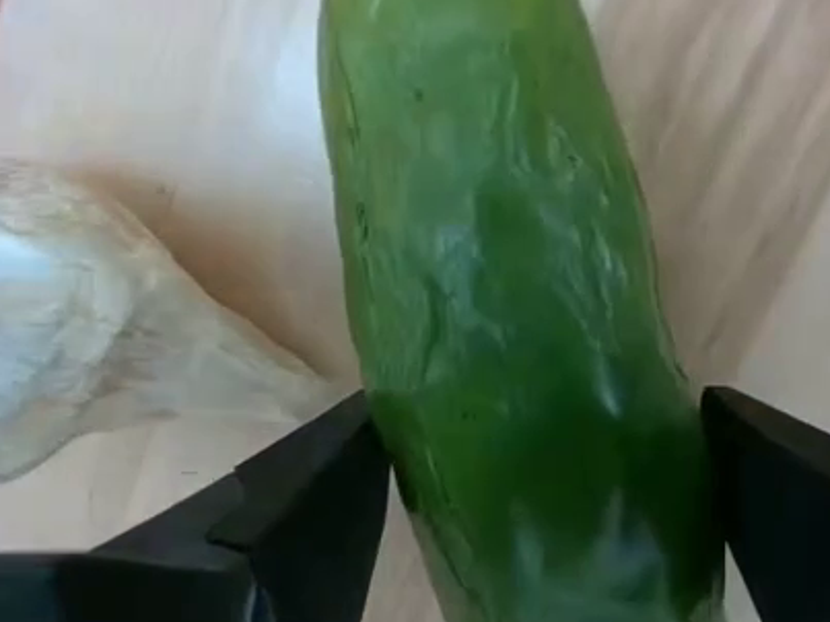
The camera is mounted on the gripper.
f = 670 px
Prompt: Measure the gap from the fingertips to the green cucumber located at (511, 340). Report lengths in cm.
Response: Close to 3.6 centimeters.

